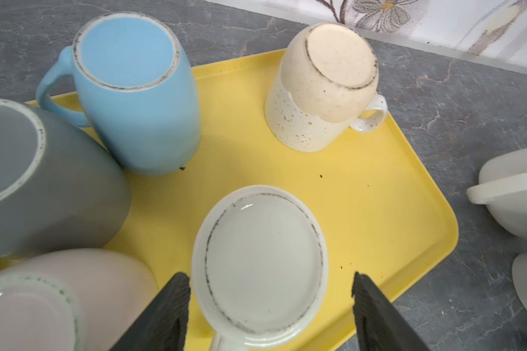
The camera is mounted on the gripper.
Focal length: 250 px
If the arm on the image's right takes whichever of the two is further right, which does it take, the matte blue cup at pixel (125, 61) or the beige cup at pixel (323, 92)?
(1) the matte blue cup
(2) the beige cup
2

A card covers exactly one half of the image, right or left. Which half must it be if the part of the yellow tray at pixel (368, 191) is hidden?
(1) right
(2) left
1

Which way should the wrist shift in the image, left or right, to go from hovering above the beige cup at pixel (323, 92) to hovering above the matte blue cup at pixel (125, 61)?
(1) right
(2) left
2

